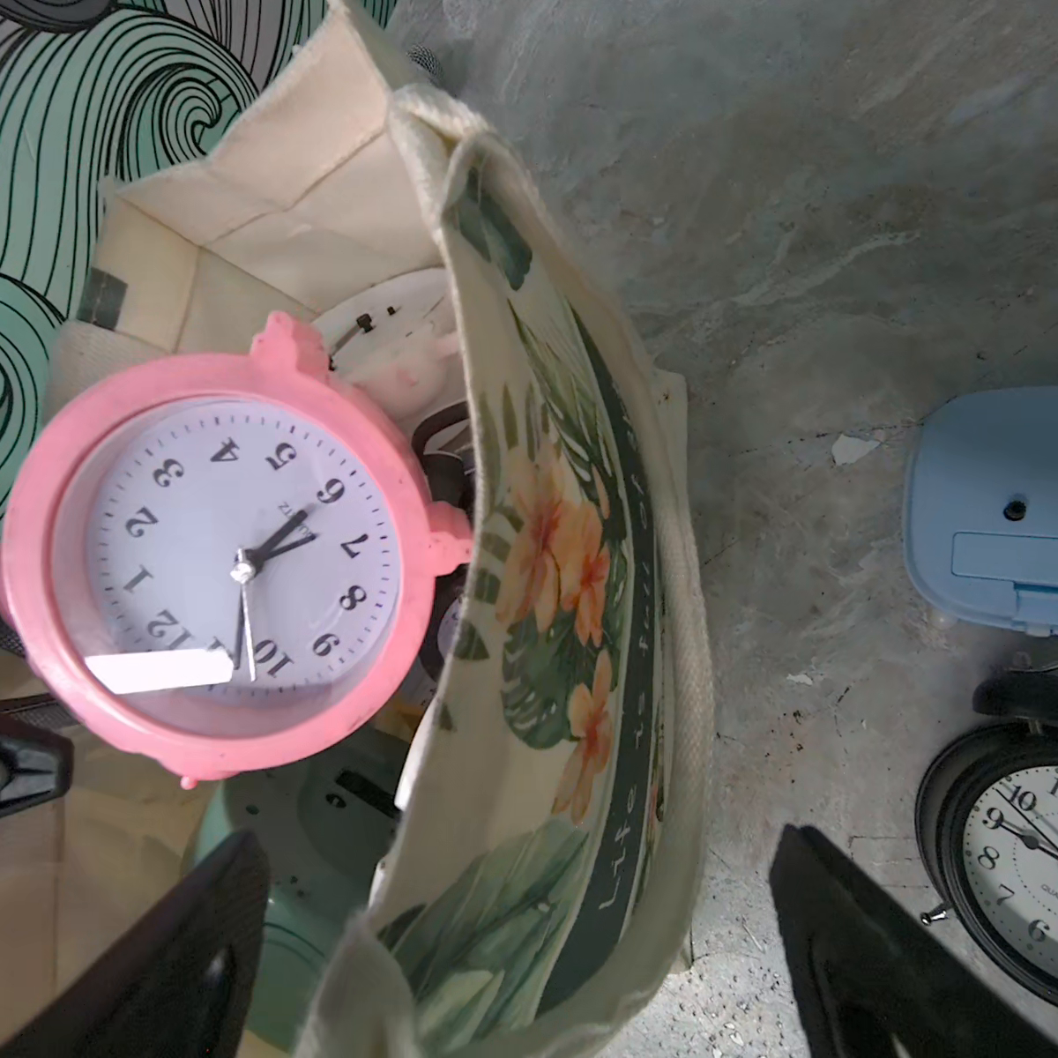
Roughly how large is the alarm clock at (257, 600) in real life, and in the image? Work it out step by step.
Real size ≈ 10.2 cm
Endpoints: (85, 391), (360, 725)
Size in pixels = sqrt((360 - 85)^2 + (725 - 391)^2) = 433 px
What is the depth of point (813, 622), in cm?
29.7
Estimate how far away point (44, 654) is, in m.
0.14
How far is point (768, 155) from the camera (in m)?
0.36
